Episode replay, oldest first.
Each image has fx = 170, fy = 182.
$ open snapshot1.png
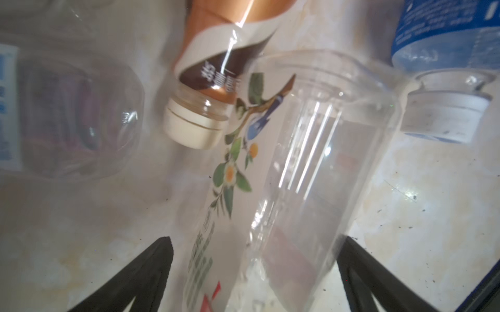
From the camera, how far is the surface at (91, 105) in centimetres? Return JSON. {"result_cm": 10.7}
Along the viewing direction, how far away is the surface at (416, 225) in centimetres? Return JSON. {"result_cm": 15.1}
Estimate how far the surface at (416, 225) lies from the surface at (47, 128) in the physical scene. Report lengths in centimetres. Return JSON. {"result_cm": 28.0}
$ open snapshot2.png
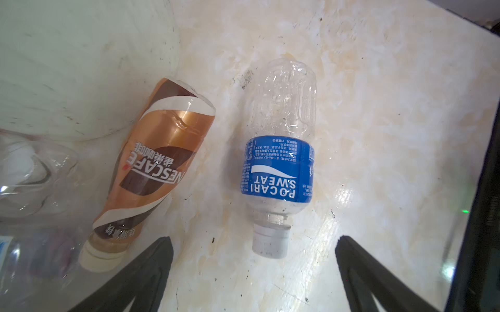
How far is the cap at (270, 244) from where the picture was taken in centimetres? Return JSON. {"result_cm": 13.7}
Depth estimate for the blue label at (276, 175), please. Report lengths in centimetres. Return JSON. {"result_cm": 13.2}
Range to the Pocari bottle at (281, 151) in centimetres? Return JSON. {"result_cm": 13.6}
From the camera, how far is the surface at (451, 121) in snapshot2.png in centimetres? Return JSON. {"result_cm": 22.0}
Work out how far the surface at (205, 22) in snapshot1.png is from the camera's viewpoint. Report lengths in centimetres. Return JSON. {"result_cm": 7.3}
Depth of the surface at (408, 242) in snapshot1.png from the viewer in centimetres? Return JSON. {"result_cm": 15.3}
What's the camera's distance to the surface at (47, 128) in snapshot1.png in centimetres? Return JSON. {"result_cm": 10.6}
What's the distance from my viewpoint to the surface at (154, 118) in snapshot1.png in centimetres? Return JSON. {"result_cm": 11.3}
